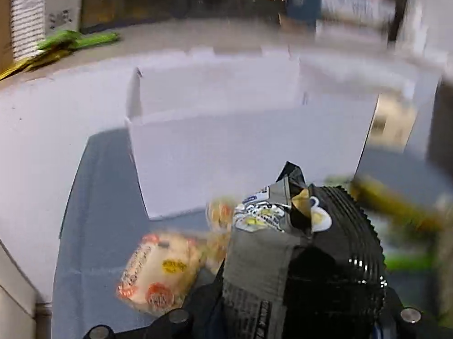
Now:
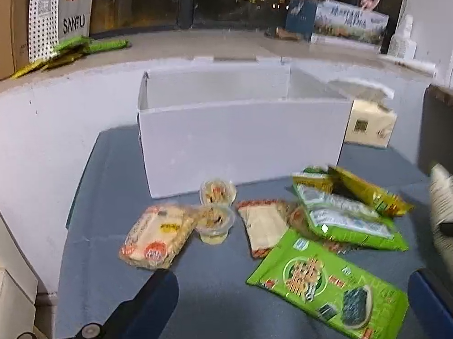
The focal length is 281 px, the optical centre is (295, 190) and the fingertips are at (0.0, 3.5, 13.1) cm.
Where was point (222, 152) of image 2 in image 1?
[231, 165]
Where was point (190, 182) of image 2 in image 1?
[194, 198]
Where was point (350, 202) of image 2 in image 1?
[380, 220]
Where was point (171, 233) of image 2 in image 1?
[177, 273]
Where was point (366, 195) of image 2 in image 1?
[395, 211]
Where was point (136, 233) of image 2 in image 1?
[135, 268]
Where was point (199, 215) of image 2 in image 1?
[208, 246]
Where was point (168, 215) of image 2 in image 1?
[171, 249]
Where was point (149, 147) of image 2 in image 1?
[145, 162]
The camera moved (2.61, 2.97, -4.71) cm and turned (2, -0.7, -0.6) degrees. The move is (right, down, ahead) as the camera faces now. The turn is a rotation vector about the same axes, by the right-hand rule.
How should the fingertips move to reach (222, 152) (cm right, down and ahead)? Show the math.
In image 1: (231, 165)
Lens distortion: small
Corrected for the turn = (231, 165) rotated by (-2, 0.7, 0.6) degrees = (235, 174)
Shift in y = 174 - 152 = 22 px
Pixels from centre = 174 - 190 = -16 px
Depth = (focal length × move down - pixels from centre × move ahead) / shift = (281 × 2.97 - (-16) × (-4.71)) / 22 = (834.57 - 75.36) / 22 = 759.21 / 22 = 34.5 cm
Right of the camera ≈ -9.2 cm
Down from the camera ≈ -4.7 cm
From the fingertips = (right, down, depth) - fingertips = (-9.2, -4.7, 34.5) - (0.0, 3.5, 13.1) = (-9.2, -8.2, 21.4) cm
Between the fingers? no
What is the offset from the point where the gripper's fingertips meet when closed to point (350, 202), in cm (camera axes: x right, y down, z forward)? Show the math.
In image 1: (380, 220)
Lens distortion: small
Corrected for the turn = (380, 220) rotated by (-2, 0.7, 0.6) degrees = (384, 231)
Shift in x = 384 - 350 = 34 px
Pixels from centre = 384 - 295 = 89 px
Depth = (focal length × move right - pixels from centre × move ahead) / shift = (281 × 2.61 - 89 × (-4.71)) / 34 = (733.41 - (-419.19)) / 34 = 1152.6 / 34 = 33.9 cm
Right of the camera ≈ 6.7 cm
Down from the camera ≈ 1.6 cm
From the fingertips = (right, down, depth) - fingertips = (6.7, 1.6, 33.9) - (0.0, 3.5, 13.1) = (6.7, -1.9, 20.8) cm
Between the fingers? no
